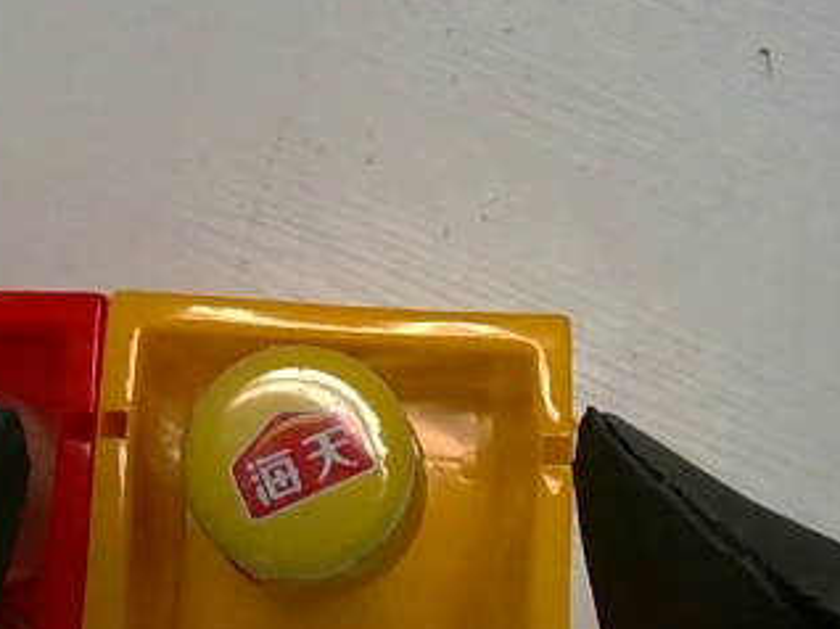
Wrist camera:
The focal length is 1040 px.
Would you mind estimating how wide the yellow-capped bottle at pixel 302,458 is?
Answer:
approximately 0.048 meters
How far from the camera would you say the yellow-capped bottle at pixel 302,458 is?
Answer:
approximately 0.202 meters
